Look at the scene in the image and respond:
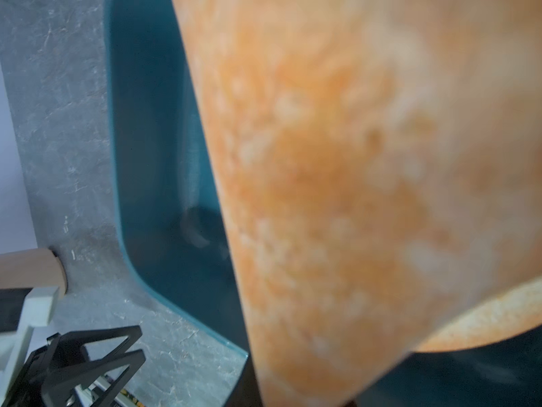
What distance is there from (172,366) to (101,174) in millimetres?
286

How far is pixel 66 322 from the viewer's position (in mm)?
533

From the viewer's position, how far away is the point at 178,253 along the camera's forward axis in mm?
249

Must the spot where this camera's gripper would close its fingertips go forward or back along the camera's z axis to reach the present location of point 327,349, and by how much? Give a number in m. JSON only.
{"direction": "back", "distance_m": 0.036}

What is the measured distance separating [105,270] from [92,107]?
241 millimetres

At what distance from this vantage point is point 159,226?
0.25m

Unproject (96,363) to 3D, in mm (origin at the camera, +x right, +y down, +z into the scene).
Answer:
(-192, 164, 266)

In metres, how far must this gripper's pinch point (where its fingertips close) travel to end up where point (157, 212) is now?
0.20

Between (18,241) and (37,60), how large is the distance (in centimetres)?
37.5

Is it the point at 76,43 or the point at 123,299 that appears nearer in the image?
the point at 76,43

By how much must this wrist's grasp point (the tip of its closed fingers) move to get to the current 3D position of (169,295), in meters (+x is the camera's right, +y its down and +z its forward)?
(-0.098, 0.028, 0.118)

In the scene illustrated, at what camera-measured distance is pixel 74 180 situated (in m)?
0.39

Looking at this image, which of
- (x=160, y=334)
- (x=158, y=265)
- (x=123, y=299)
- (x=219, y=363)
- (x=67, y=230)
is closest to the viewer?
(x=158, y=265)

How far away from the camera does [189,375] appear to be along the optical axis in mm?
338

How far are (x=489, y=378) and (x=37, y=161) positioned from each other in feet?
2.20

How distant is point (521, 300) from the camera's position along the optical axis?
0.11 metres

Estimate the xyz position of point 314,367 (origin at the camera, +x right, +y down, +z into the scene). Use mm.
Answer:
(12, 41, 61)

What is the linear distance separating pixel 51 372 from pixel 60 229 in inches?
11.39

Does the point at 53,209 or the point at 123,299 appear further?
the point at 53,209

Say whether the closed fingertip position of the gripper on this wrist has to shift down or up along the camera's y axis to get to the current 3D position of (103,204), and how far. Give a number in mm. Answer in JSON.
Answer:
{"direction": "up", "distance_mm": 49}

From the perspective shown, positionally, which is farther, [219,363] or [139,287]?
[139,287]

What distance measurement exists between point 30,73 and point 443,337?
0.62 m

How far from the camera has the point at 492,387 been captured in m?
0.15

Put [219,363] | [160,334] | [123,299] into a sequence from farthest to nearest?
[123,299]
[160,334]
[219,363]

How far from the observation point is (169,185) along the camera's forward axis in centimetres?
25.4

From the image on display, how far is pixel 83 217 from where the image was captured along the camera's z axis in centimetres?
39.9

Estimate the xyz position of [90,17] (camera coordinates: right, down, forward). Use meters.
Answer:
(-0.224, -0.216, 0.295)
